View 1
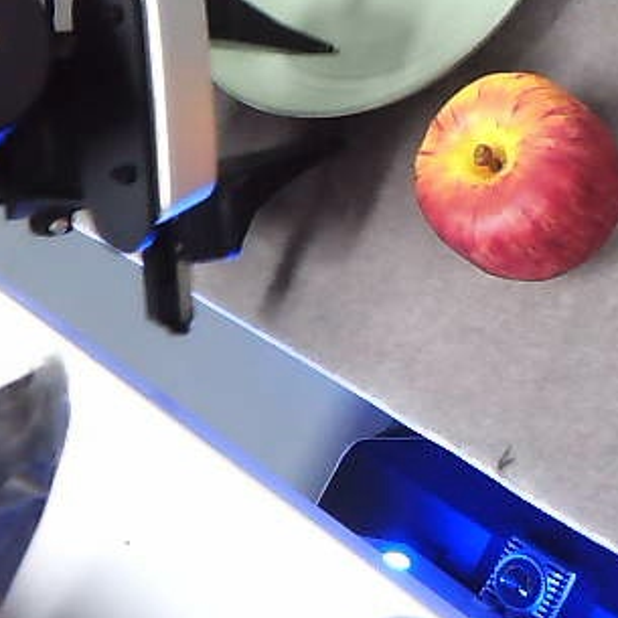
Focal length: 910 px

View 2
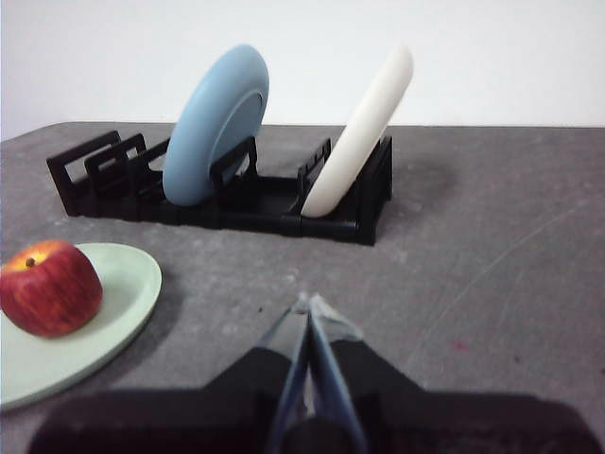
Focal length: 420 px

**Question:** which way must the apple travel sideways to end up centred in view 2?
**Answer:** right

